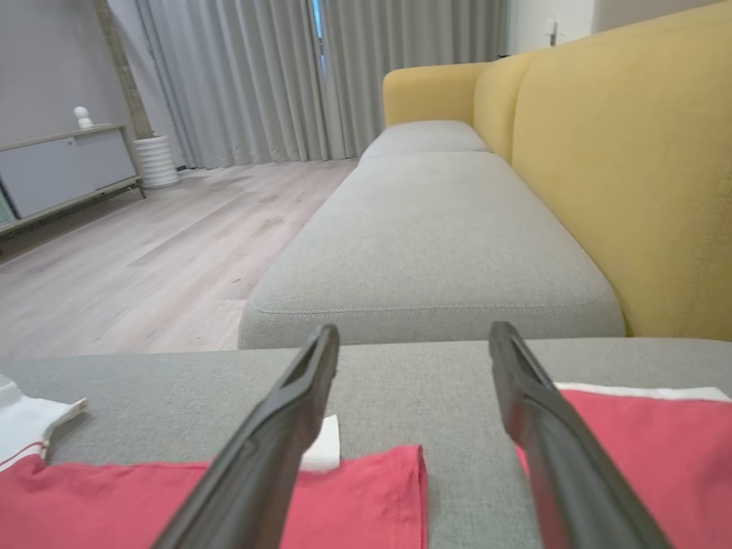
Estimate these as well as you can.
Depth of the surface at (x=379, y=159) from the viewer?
The surface at (x=379, y=159) appears at a camera distance of 1355 millimetres.

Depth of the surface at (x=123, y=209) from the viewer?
The surface at (x=123, y=209) appears at a camera distance of 2644 millimetres.

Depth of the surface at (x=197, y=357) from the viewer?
The surface at (x=197, y=357) appears at a camera distance of 409 millimetres.

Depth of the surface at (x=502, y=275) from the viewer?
The surface at (x=502, y=275) appears at a camera distance of 508 millimetres.

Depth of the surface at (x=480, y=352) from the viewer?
The surface at (x=480, y=352) appears at a camera distance of 346 millimetres.

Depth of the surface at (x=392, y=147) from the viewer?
The surface at (x=392, y=147) appears at a camera distance of 1628 millimetres.

